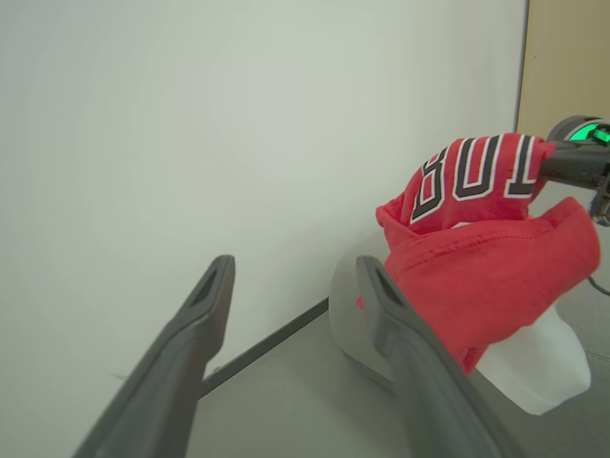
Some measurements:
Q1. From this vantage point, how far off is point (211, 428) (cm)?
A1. 70.2

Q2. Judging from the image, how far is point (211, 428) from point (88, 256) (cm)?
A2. 48.5

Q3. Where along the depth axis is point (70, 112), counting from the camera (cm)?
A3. 53.8

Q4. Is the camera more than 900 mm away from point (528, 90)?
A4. Yep

